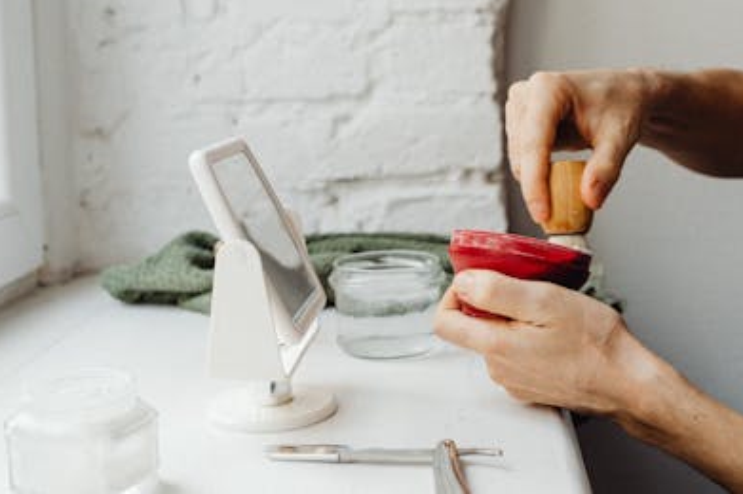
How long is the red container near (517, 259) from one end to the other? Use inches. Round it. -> I'd say 4 in.
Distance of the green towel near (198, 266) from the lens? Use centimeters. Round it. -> That's 155 cm.
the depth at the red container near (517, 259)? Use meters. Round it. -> Depth: 1.20 m.
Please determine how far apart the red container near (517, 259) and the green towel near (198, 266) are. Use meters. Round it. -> Approximately 0.45 m.
